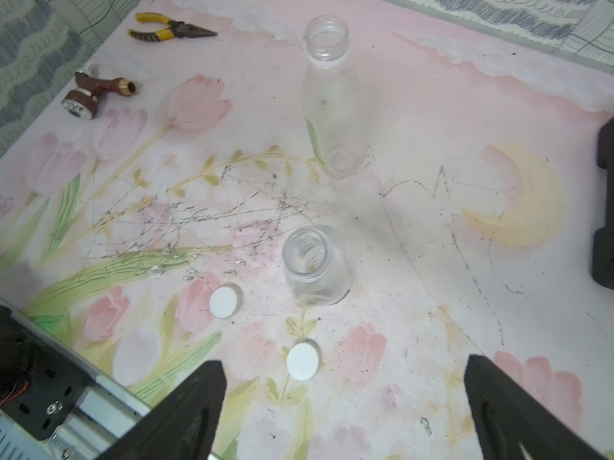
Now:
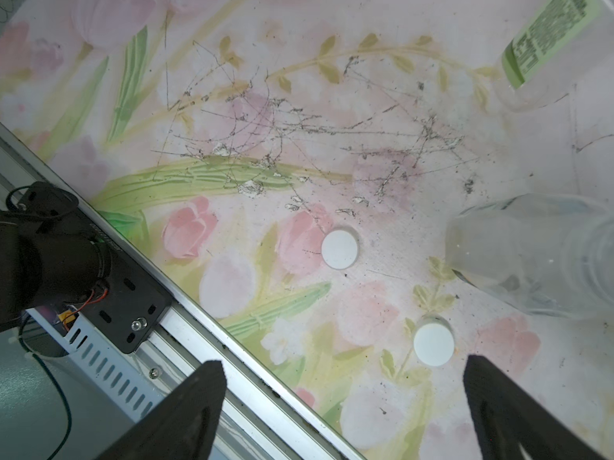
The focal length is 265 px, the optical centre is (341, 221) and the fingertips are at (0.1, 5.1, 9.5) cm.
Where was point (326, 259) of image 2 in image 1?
[213, 312]
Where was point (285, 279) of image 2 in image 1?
[184, 337]
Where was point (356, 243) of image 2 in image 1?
[236, 294]
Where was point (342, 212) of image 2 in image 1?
[226, 273]
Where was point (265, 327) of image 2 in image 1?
[168, 384]
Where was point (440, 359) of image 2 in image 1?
[309, 374]
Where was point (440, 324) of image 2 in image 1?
[305, 344]
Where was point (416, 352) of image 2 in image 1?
[290, 373]
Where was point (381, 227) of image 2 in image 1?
[257, 278]
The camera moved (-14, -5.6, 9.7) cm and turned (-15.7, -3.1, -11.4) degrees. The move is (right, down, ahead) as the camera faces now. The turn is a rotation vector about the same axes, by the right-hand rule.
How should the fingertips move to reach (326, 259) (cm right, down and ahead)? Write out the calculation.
Same point in image 1: (213, 312)
Lens distortion: small
Corrected for the turn = (213, 312) rotated by (15.7, 3.1, 11.4) degrees = (228, 212)
Parallax in x = 228 − 326 = -98 px
Pixels from centre = 228 − 341 = -113 px
Depth = (focal length × move right − pixels from centre × move ahead) ÷ parallax = (265 × (-14) − (-113) × 9.7) ÷ (-98) = (-3710 − (-1096.1)) ÷ (-98) = -2613.9 ÷ (-98) = 26.7 cm
Right of the camera ≈ -1.5 cm
Down from the camera ≈ 3.6 cm
From the fingertips = (right, down, depth) − fingertips = (-1.5, 3.6, 26.7) − (0.1, 5.1, 9.5) = (-1.6, -1.5, 17.2) cm
Between the fingers? no
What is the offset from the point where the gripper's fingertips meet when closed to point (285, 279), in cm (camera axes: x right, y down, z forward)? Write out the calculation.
Same point in image 1: (184, 337)
Lens distortion: small
Corrected for the turn = (184, 337) rotated by (15.7, 3.1, 11.4) degrees = (200, 228)
Parallax in x = 200 − 285 = -85 px
Pixels from centre = 200 − 341 = -141 px
Depth = (focal length × move right − pixels from centre × move ahead) ÷ parallax = (265 × (-14) − (-141) × 9.7) ÷ (-85) = (-3710 − (-1367.7)) ÷ (-85) = -2342.3 ÷ (-85) = 27.6 cm
Right of the camera ≈ -5.8 cm
Down from the camera ≈ 5.6 cm
From the fingertips = (right, down, depth) − fingertips = (-5.8, 5.6, 27.6) − (0.1, 5.1, 9.5) = (-5.9, 0.5, 18.1) cm
Between the fingers? no
